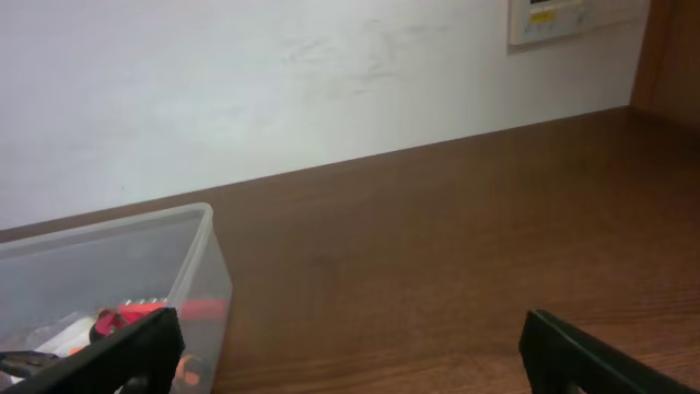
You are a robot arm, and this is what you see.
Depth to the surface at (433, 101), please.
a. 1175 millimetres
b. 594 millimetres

b.

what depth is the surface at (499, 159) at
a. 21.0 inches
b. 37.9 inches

a.

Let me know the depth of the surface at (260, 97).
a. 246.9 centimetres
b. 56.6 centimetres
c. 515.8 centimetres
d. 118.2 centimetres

b.

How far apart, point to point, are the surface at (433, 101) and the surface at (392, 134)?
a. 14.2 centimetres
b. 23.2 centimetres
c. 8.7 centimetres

c.

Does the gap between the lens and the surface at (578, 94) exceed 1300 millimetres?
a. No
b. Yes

a.

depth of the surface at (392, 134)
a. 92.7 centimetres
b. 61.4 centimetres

b.

